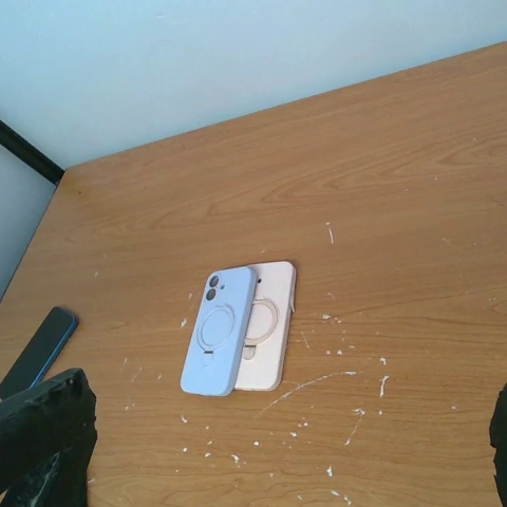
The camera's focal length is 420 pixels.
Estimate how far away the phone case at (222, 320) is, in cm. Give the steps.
True size ≈ 15.0 cm
Edge pixels: (204, 394), (236, 268)
Size in pixels = sqrt((236 - 204)^2 + (394 - 268)^2) = 130 px
Distance from the camera = focal length * true size / size in pixels = 420 * 15.0 / 130 = 48.5 cm
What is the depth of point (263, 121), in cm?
68.4
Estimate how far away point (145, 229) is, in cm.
66.1
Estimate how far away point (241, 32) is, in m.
0.596
